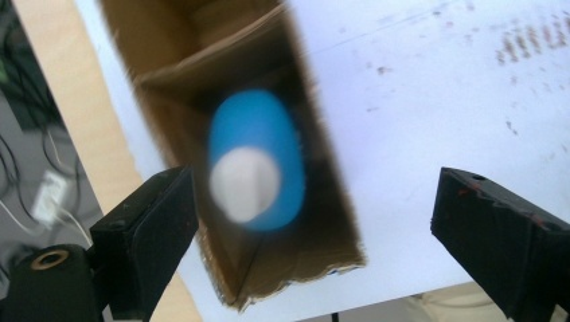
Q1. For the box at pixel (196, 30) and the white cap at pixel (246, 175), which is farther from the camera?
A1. Farther: the box

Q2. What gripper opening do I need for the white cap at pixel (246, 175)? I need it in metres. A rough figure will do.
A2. Somewhere near 0.04 metres.

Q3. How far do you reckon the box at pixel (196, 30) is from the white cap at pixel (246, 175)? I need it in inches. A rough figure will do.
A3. Somewhere around 9 inches.

